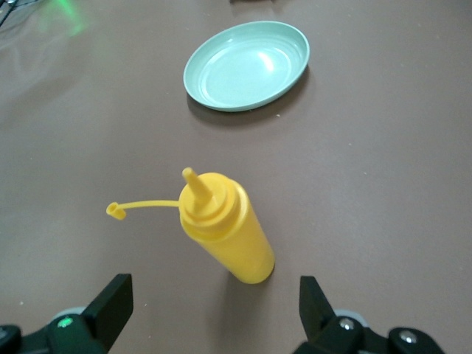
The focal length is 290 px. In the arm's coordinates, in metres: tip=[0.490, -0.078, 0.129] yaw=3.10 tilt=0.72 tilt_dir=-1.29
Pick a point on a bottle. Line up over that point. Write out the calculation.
Bottle: at (224, 235)
Spot straight below the gripper: (263, 310)
Gap right in the picture ≈ 0.004 m
Gap up in the picture ≈ 0.027 m
Picture right, in the arm's axes = (cos(yaw), sin(yaw)) = (cos(3.10), sin(3.10)) = (-0.999, 0.042)
Picture up, in the arm's axes = (-sin(yaw), cos(yaw)) = (-0.042, -0.999)
Move = gap right * picture right + gap up * picture up = 0.004 * (-0.999, 0.042) + 0.027 * (-0.042, -0.999) = (-0.005, -0.027) m
New position = tip + move = (0.490, -0.078) + (-0.005, -0.027) = (0.485, -0.105) m
Length of the move = sqrt((-0.005)^2 + (-0.027)^2) = 0.027 m
Lined up before moving (within 0.02 m)? 0.027 >= 0.02, so no
